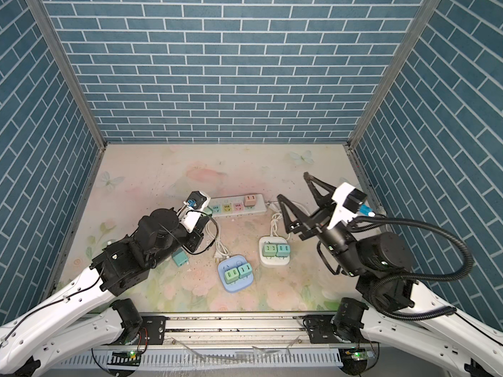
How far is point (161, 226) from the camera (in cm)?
46.7
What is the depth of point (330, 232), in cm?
51.2
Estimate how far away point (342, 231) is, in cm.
51.3
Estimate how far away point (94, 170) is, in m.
1.195
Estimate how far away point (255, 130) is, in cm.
122.1
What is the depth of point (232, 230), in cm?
96.1
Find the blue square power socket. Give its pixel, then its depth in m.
(244, 283), 0.813 m
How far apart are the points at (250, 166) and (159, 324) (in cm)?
67.7
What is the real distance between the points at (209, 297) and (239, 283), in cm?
10.0
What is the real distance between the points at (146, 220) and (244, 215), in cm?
54.6
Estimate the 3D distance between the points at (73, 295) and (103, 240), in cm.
51.1
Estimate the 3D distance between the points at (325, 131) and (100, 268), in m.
1.103
